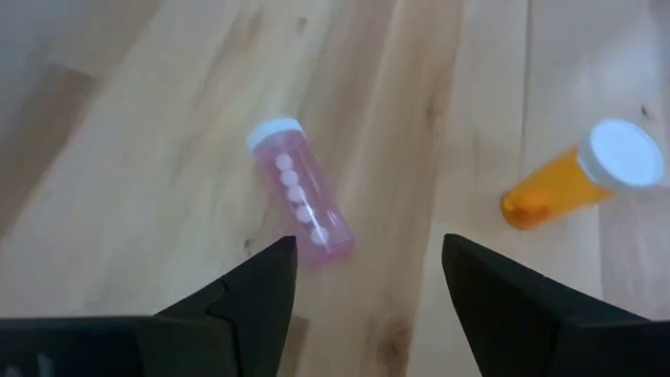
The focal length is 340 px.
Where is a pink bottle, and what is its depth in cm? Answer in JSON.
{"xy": [277, 146], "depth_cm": 15.6}
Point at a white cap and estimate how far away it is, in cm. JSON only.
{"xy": [620, 152], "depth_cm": 11.5}
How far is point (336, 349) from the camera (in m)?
0.14
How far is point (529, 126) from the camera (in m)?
0.19
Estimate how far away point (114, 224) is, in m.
0.14
